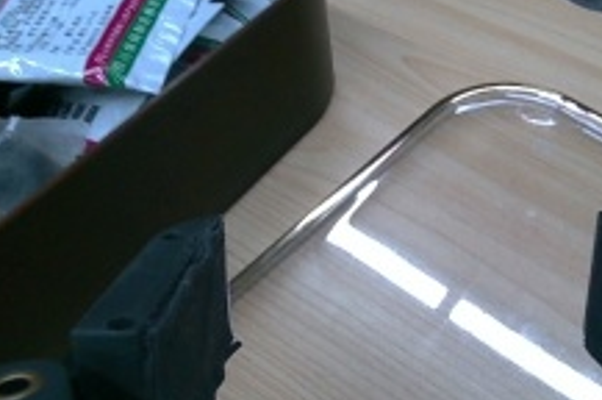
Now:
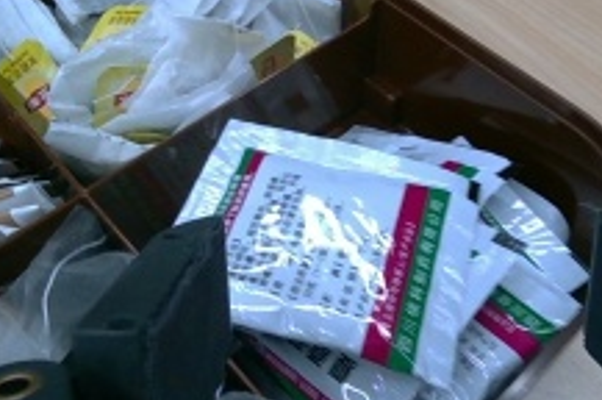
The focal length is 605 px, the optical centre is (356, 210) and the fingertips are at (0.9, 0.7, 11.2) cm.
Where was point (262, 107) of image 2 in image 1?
out of view
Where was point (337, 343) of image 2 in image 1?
[63, 75]
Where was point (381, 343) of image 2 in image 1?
[98, 68]
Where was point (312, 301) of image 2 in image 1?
[43, 51]
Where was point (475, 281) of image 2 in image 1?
[190, 31]
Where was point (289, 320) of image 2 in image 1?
[23, 66]
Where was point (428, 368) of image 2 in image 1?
[140, 81]
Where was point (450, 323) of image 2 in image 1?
[165, 55]
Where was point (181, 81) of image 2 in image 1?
out of view
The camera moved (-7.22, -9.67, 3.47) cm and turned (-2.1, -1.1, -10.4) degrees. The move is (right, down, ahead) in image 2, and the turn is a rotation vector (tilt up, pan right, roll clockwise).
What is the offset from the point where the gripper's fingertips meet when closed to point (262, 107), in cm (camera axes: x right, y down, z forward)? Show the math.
Same point in image 1: out of view, so can't triangulate
Estimated depth ≈ 21.3 cm
Right of the camera = (x - centre x) × depth / focal length = (262 - 356) × 21.3 / 605 = -3.3 cm
Down from the camera = (y - centre y) × depth / focal length = (107 - 210) × 21.3 / 605 = -3.6 cm
Offset = (right, down, depth) - fingertips = (-3.3, -3.6, 21.3) - (0.9, 0.7, 11.2) = (-4.2, -4.3, 10.1) cm
Between the fingers? no
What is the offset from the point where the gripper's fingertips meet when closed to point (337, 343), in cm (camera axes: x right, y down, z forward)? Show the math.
Same point in image 1: (63, 75)
Lens distortion: small
With the camera's turn undone = (63, 75) rotated by (2.1, 1.1, 10.4) degrees = (105, 3)
Parallax in y = 3 - 343 = -340 px
Pixels from centre = 3 - 210 = -207 px
Depth = (focal length × move down - pixels from centre × move ahead) / parallax = (605 × (-9.67) - (-207) × 3.47) / (-340) = (-5850.35 - (-718.29)) / (-340) = -5132.06 / (-340) = 15.1 cm
Right of the camera = (x - centre x) × depth / focal length = (337 - 356) × 15.1 / 605 = -0.5 cm
Down from the camera = (y - centre y) × depth / focal length = (343 - 210) × 15.1 / 605 = 3.3 cm
Offset = (right, down, depth) - fingertips = (-0.5, 3.3, 15.1) - (0.9, 0.7, 11.2) = (-1.4, 2.6, 3.9) cm
Between the fingers? no
